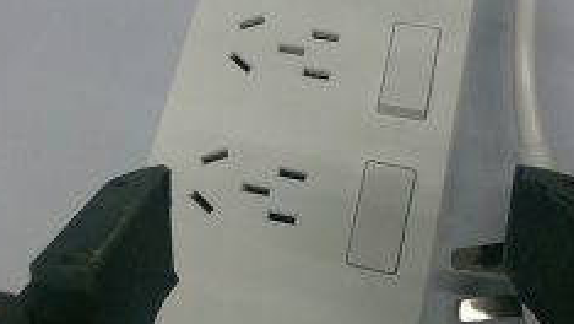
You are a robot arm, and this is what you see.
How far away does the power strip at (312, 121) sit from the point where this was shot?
About 15.4 centimeters
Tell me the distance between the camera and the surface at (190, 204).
About 15.1 centimeters
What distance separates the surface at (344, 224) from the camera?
About 14.5 centimeters
